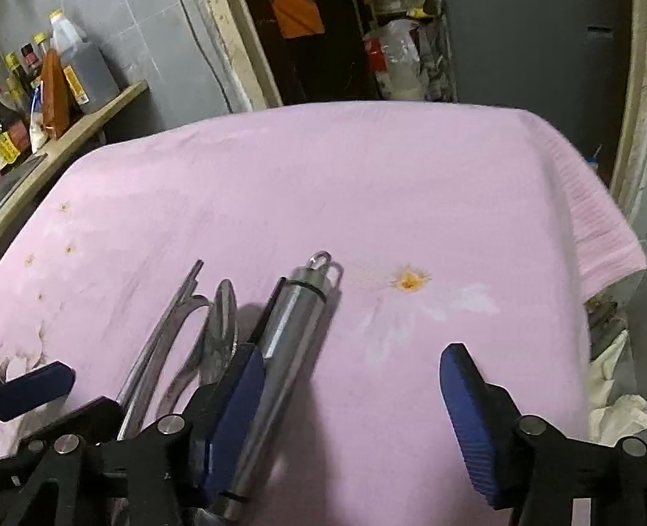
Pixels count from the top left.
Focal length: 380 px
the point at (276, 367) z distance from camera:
12.8 cm.
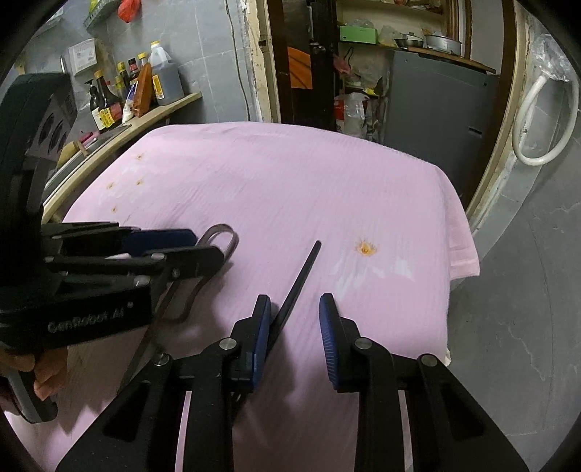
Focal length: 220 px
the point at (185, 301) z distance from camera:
12.9 cm.
